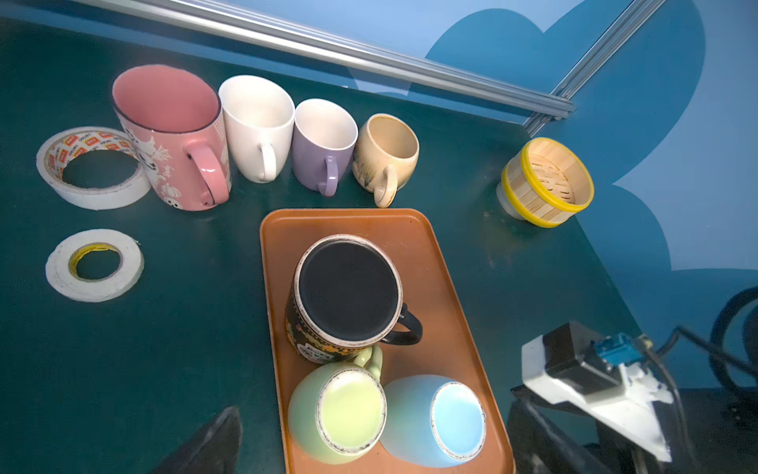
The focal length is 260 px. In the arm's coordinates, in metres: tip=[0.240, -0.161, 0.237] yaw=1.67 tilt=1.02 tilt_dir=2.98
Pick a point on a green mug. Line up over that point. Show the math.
Green mug: pixel (340, 414)
Going straight down, the gripper lands at: (309, 410)
Offset right in the image ≈ 0.022 m
Offset up in the image ≈ -0.002 m
Image right, in the arm's axes = (cos(yaw), sin(yaw)) = (cos(1.67), sin(1.67)) = (-0.099, 0.995)
Image up, in the arm's axes = (-sin(yaw), cos(yaw)) = (-0.995, -0.099)
Move = offset right * image right + offset up * image up = 0.022 * (-0.099, 0.995) + (-0.002) * (-0.995, -0.099) = (0.000, 0.022) m
Goal = tip + move = (0.240, -0.161) + (0.000, 0.022) = (0.240, -0.139) m
Length of the move = sqrt(0.000^2 + 0.022^2) = 0.022 m
Lined up before the move (within 0.02 m)? 0.022 >= 0.02, so no
